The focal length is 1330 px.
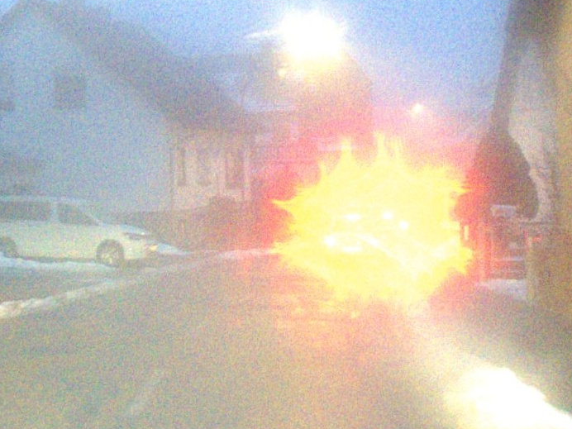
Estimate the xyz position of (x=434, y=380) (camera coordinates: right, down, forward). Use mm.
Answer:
(1319, 1415, 12016)

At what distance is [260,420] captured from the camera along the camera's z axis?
1015 centimetres

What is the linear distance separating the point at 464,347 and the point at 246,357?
2.54 metres

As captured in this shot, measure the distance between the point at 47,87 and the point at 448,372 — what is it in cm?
3666

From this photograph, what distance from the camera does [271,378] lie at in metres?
12.2

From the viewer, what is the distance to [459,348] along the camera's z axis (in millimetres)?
13007

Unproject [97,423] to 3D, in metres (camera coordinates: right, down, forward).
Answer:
(-1.36, 1.44, 9.59)

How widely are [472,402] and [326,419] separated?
1113 mm

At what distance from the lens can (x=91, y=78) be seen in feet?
153

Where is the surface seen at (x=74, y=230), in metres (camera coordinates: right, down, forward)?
(-5.53, 0.40, 34.64)

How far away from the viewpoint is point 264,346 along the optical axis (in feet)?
50.0

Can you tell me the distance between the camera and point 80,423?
982cm

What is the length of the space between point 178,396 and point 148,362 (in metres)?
2.28

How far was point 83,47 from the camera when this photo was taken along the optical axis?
4675 centimetres

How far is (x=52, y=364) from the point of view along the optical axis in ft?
44.1

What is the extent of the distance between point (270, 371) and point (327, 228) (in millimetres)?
24974

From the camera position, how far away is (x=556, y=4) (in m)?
18.4
